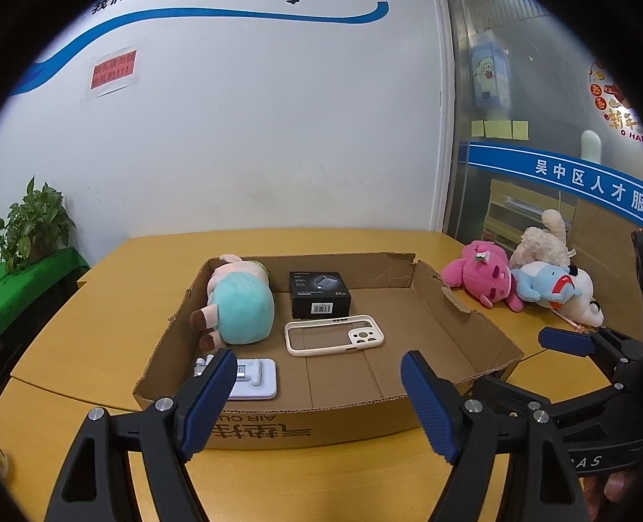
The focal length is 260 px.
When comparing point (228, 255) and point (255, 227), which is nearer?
point (228, 255)

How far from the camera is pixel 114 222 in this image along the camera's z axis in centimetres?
80.7

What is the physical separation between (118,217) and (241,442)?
102.3cm

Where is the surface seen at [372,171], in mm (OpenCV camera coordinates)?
(197, -351, 957)

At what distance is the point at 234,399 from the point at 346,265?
1.119 feet

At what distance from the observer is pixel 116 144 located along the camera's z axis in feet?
2.272

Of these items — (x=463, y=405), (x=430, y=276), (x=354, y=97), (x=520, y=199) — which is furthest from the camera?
(x=354, y=97)

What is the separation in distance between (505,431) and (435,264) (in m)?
0.736

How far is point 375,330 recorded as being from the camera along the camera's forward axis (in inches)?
16.04

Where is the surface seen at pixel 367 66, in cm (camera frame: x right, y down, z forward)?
(17.8, -75.2, 78.2)

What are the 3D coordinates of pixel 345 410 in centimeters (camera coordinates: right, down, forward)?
(2.0, 12.5, 19.2)

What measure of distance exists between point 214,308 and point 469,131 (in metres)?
1.179

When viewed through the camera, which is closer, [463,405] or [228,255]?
[463,405]

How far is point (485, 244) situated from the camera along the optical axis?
0.628 metres

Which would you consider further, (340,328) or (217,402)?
(340,328)

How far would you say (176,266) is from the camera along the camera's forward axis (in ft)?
2.029

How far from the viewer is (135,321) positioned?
0.384m

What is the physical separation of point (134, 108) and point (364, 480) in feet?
3.925

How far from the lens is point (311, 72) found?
763 millimetres

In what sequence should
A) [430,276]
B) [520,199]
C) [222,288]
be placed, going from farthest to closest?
[520,199], [430,276], [222,288]

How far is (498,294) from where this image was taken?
0.485m

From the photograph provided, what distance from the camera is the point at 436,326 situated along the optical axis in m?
0.430

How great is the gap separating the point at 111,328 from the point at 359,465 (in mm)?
467
